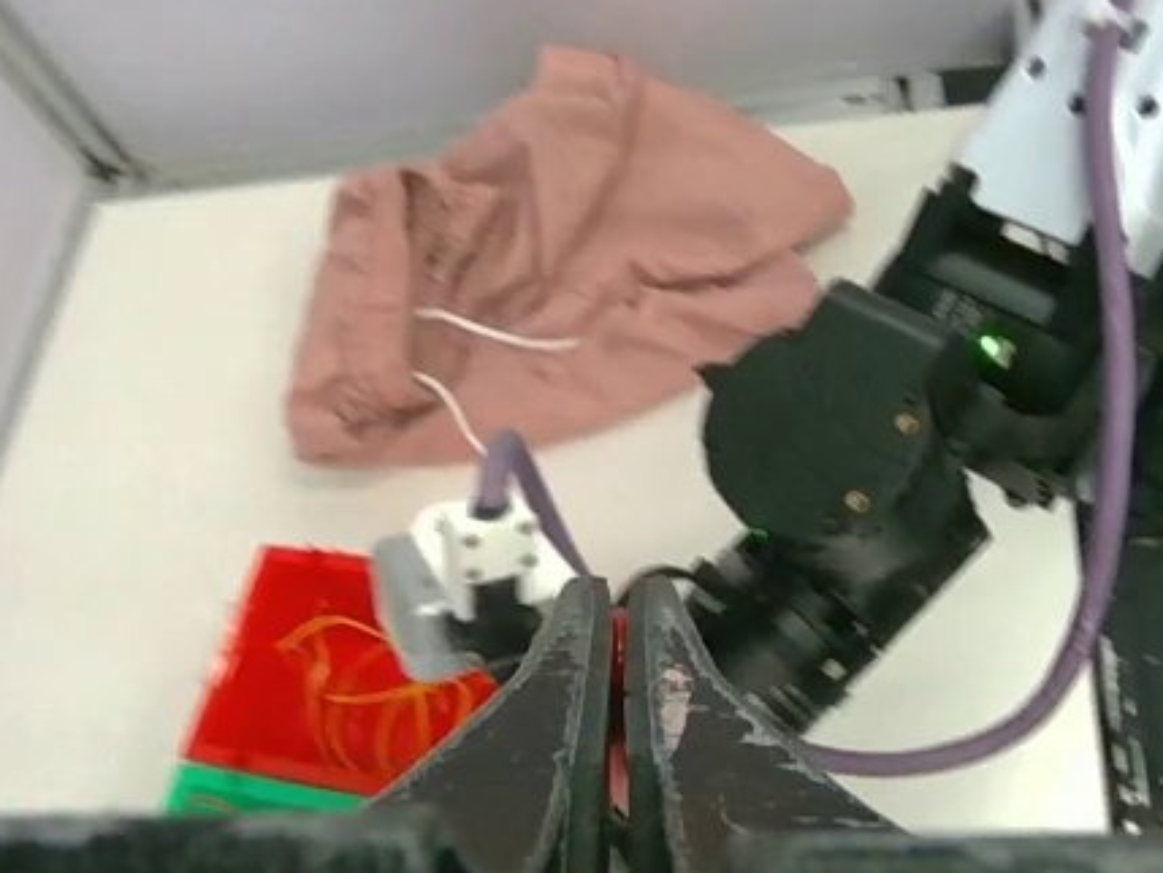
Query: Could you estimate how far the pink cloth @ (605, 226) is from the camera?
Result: approx. 76.4cm
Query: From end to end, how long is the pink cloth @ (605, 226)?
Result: approx. 35.8cm
